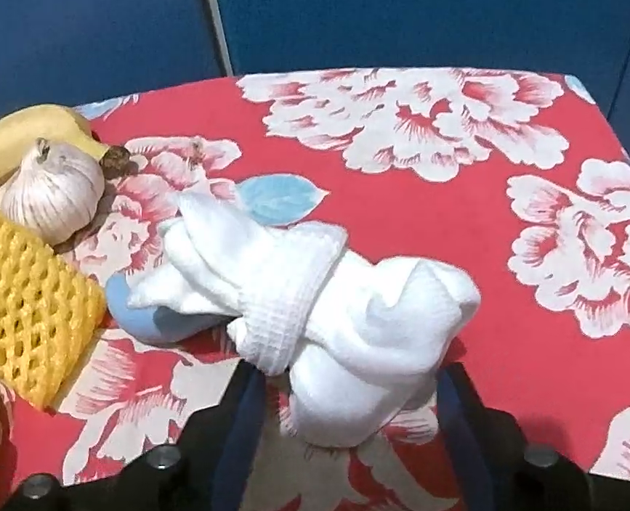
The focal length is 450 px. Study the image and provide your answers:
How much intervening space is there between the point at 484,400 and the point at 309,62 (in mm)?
364

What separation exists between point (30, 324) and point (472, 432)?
14.5 centimetres

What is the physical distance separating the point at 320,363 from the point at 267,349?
0.042ft

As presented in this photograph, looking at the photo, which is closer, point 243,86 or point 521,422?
point 521,422

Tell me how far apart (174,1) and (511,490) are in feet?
1.338

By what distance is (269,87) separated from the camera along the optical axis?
9.60 inches

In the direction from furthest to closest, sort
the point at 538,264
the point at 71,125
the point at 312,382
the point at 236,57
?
1. the point at 236,57
2. the point at 71,125
3. the point at 538,264
4. the point at 312,382

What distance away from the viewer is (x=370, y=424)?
0.108 metres

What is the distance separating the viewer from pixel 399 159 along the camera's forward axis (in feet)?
0.629

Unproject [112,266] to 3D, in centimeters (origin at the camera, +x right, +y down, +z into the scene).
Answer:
(-8.5, 0.4, 17.4)

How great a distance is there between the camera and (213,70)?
1.296 feet

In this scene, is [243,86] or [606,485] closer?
[606,485]

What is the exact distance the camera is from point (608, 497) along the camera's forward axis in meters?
0.061

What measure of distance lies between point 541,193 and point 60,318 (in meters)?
0.194

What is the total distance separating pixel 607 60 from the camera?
1.335 feet

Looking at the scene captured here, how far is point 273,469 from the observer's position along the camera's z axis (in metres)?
0.118

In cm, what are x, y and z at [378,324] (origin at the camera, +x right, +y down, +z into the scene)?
(1.4, 1.5, 9.4)

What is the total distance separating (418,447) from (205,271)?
7.6 cm

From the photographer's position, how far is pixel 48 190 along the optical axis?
0.165 metres

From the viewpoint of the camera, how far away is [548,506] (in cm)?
5.9

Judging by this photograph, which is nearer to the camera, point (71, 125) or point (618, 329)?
point (618, 329)

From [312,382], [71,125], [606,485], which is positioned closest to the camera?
[606,485]

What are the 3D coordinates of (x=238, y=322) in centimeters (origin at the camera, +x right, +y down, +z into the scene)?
(-1.9, 1.6, 10.7)
